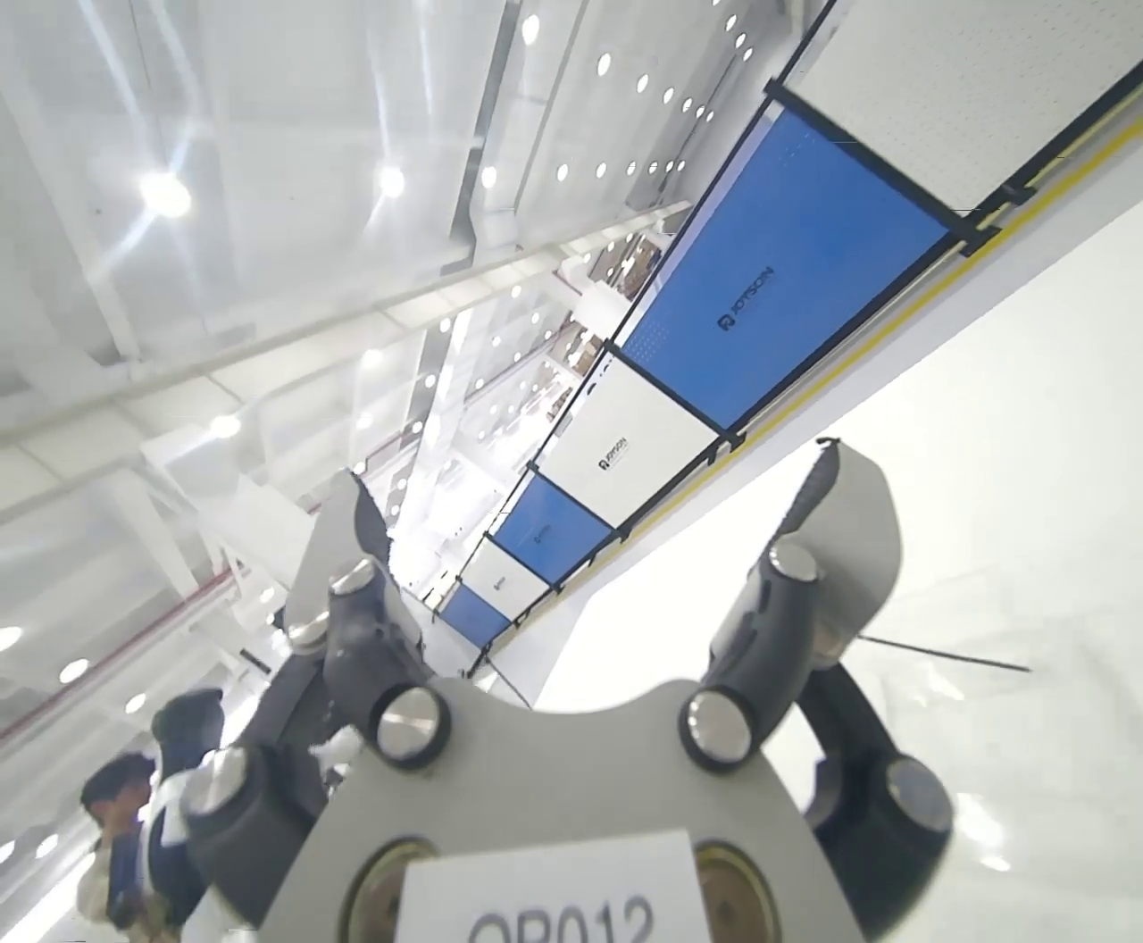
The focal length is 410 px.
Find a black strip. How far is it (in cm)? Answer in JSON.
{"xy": [974, 237], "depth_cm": 163.9}
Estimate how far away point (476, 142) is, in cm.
584.2
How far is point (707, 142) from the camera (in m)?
7.994
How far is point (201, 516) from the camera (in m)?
4.738
